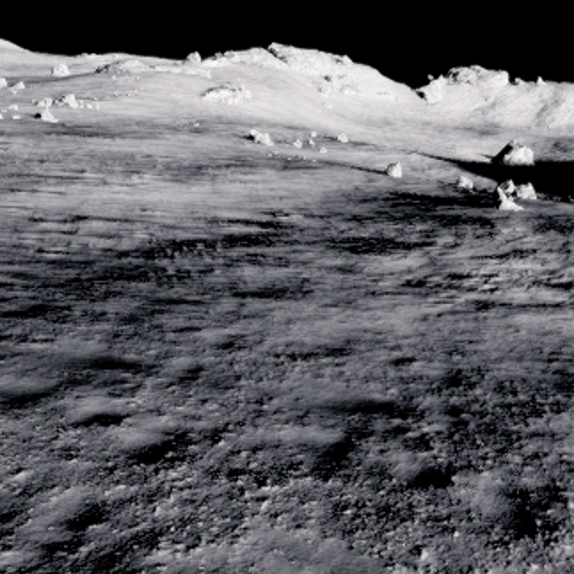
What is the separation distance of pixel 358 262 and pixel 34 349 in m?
12.8

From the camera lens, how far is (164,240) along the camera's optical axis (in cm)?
1904

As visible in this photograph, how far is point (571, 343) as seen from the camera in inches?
539

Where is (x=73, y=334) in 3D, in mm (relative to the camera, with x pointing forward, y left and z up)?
(10009, 3871, -879)

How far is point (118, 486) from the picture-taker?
18.8ft

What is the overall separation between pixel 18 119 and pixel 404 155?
46.4 metres

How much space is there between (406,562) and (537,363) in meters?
7.81

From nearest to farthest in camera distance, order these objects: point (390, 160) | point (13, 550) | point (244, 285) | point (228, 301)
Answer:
point (13, 550) → point (228, 301) → point (244, 285) → point (390, 160)

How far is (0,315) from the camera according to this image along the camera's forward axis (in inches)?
414

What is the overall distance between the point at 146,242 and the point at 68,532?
1426 centimetres

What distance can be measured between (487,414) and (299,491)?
4090 millimetres

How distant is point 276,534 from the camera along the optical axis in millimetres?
5358

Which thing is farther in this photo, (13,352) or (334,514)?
(13,352)

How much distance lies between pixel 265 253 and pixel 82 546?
15.0 meters

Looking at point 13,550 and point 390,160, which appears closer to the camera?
point 13,550

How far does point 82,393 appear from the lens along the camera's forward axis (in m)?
7.70

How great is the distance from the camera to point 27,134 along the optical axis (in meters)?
47.2

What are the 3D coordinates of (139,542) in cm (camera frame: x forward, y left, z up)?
(494, 134, -231)

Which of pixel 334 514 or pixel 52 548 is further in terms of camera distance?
pixel 334 514

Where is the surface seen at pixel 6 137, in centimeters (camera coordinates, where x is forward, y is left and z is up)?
(4301, 2169, 1141)

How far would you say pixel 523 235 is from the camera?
2628cm

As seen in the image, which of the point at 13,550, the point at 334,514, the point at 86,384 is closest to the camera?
the point at 13,550

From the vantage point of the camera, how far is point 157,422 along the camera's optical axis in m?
7.21
